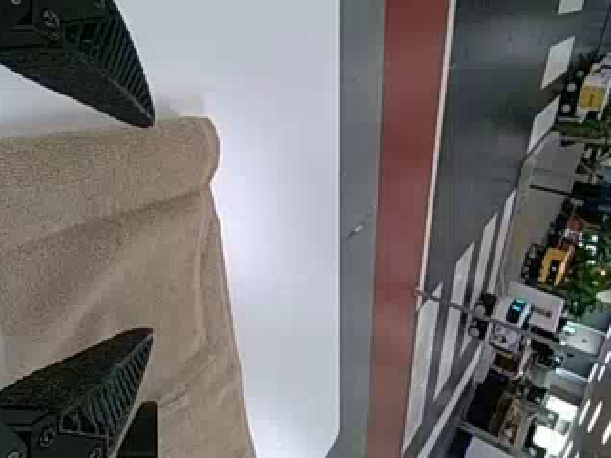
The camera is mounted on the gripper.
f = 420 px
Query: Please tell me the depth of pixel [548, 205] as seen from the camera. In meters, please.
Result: It's roughly 9.43 metres from the lens.
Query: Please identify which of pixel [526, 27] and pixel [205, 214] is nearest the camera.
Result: Closer: pixel [205, 214]
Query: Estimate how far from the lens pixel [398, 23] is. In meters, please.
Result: Roughly 2.19 metres.
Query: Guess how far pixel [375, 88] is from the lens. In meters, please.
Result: I'd estimate 2.18 metres.
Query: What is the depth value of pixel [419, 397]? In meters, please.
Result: About 4.84 metres from the camera.
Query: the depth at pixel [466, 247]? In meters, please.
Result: Close to 4.80 metres.
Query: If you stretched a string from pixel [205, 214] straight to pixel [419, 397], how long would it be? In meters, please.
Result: Roughly 5.09 metres.
